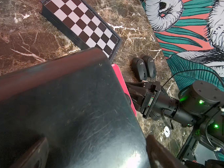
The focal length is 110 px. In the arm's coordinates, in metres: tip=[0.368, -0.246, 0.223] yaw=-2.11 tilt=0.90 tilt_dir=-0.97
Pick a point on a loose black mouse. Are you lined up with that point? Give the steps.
Loose black mouse: at (140, 67)
Going straight down, the gripper lands at: (85, 138)
Offset right in the picture ≈ 0.283 m
Offset up in the picture ≈ 0.194 m
Picture right, in the arm's axes = (cos(yaw), sin(yaw)) = (cos(-2.11), sin(-2.11)) = (-0.513, -0.858)
Picture up, in the arm's axes = (-sin(yaw), cos(yaw)) = (0.858, -0.513)
Move = offset right × picture right + offset up × picture up = 0.283 × (-0.513, -0.858) + 0.194 × (0.858, -0.513) = (0.021, -0.342) m
Goal = tip + move = (0.368, -0.246) + (0.021, -0.342) = (0.389, -0.588) m
Distance to move = √(0.021² + (-0.342)²) = 0.343 m
Lined up (within 0.02 m)? 0.343 ≥ 0.02, so no
